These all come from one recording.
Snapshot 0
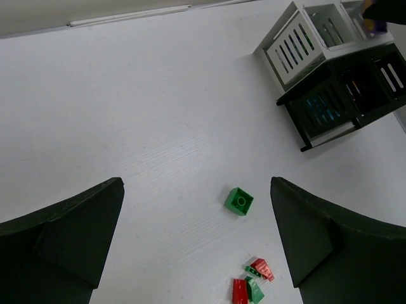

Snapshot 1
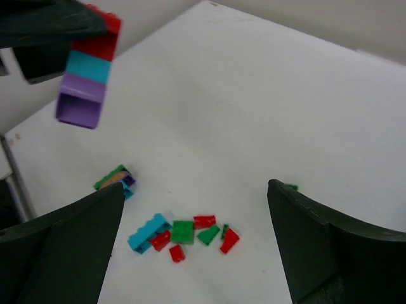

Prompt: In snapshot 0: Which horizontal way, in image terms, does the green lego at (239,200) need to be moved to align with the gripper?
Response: left

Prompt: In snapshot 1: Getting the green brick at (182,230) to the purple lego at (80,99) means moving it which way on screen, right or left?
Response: left

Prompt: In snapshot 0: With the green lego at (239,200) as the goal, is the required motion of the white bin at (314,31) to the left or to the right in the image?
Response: left

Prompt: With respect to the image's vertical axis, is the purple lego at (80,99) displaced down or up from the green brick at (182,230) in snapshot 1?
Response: up

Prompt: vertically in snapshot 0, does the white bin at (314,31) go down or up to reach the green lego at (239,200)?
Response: down

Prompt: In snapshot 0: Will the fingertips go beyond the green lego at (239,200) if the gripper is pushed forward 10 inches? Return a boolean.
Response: true

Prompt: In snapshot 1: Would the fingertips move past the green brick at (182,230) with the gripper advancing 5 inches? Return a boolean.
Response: true

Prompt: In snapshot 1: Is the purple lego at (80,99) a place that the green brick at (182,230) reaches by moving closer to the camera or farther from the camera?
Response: closer

